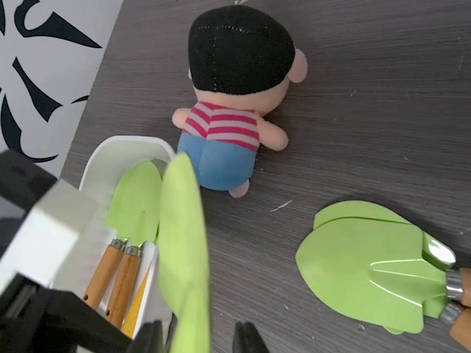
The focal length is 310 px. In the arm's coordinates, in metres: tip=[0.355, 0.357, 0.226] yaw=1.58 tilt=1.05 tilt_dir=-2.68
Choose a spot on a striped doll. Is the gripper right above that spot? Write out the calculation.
Striped doll: at (222, 129)
Spot straight below the gripper: (362, 324)
Error right in the image: about -0.080 m
Error up in the image: about 0.157 m
Image right, in the arm's axes = (cos(yaw), sin(yaw)) = (cos(1.58), sin(1.58)) = (-0.009, 1.000)
Image up, in the arm's axes = (-sin(yaw), cos(yaw)) = (-1.000, -0.009)
Move = error right * image right + error up * image up = -0.080 * (-0.009, 1.000) + 0.157 * (-1.000, -0.009) = (-0.156, -0.081) m
Goal = tip + move = (0.355, 0.357) + (-0.156, -0.081) = (0.199, 0.276) m
Length of the move = sqrt((-0.156)^2 + (-0.081)^2) = 0.176 m
Lined up (within 0.02 m)? 0.176 >= 0.02, so no
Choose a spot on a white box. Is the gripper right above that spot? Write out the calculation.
White box: at (112, 154)
Spot straight below the gripper: (362, 324)
Error right in the image: about -0.260 m
Error up in the image: about 0.184 m
Image right, in the arm's axes = (cos(yaw), sin(yaw)) = (cos(1.58), sin(1.58)) = (-0.009, 1.000)
Image up, in the arm's axes = (-sin(yaw), cos(yaw)) = (-1.000, -0.009)
Move = error right * image right + error up * image up = -0.260 * (-0.009, 1.000) + 0.184 * (-1.000, -0.009) = (-0.182, -0.262) m
Goal = tip + move = (0.355, 0.357) + (-0.182, -0.262) = (0.173, 0.095) m
Length of the move = sqrt((-0.182)^2 + (-0.262)^2) = 0.319 m
Lined up (within 0.02 m)? 0.319 >= 0.02, so no
